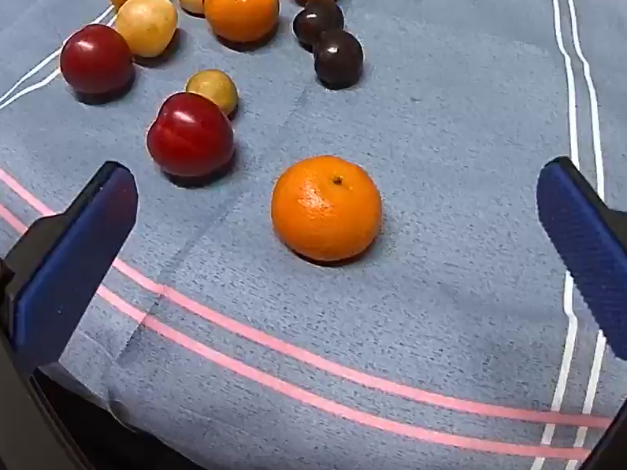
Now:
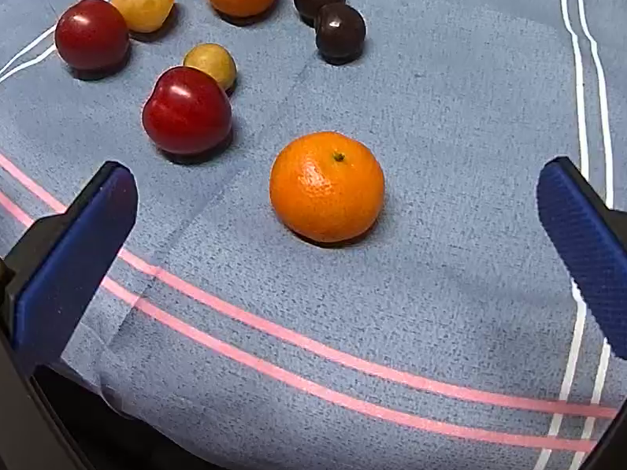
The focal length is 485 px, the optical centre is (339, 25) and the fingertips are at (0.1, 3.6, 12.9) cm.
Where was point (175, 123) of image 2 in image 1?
[179, 146]
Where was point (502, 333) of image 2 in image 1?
[496, 347]
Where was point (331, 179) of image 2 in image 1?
[330, 201]
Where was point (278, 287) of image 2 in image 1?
[280, 304]
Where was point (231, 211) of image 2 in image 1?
[235, 232]
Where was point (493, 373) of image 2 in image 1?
[487, 385]
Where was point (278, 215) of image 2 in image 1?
[279, 235]
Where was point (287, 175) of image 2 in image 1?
[288, 197]
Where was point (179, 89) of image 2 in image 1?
[182, 114]
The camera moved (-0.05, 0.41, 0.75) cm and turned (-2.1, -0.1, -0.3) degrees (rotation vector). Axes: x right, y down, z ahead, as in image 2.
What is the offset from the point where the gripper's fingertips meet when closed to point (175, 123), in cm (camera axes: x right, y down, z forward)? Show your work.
Match in image 1: (179, 146)
Lens distortion: small
Without the rotation = (179, 146) rotated by (2.1, 0.1, 0.3) degrees = (181, 126)
Disparity in x = 181 − 175 = 6 px, too small to triangulate
Depth by eye ≈ 19.2 cm
Right of the camera ≈ -6.9 cm
Down from the camera ≈ 4.1 cm
Offset = (right, down, depth) − fingertips = (-6.9, 4.1, 19.2) − (0.1, 3.6, 12.9) = (-7.0, 0.5, 6.3) cm
Between the fingers? no
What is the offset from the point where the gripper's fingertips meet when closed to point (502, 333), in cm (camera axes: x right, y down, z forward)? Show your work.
Match in image 1: (496, 347)
Lens distortion: large, but it has little effect on this depth
Without the rotation = (496, 347) rotated by (2.1, 0.1, 0.3) degrees = (492, 323)
Disparity in x = 492 − 502 = -10 px
Pixels from centre = 492 − 339 = 153 px
Depth = (focal length × move right − pixels from centre × move ahead) ÷ disparity = (485 × (-0.05) − 153 × 0.75) ÷ (-10) = (-24.25 − 114.75) ÷ (-10) = -139 ÷ (-10) = 13.9 cm
Right of the camera ≈ 5.8 cm
Down from the camera ≈ 10.9 cm
Offset = (right, down, depth) − fingertips = (5.8, 10.9, 13.9) − (0.1, 3.6, 12.9) = (5.7, 7.3, 1.0) cm
Between the fingers? no
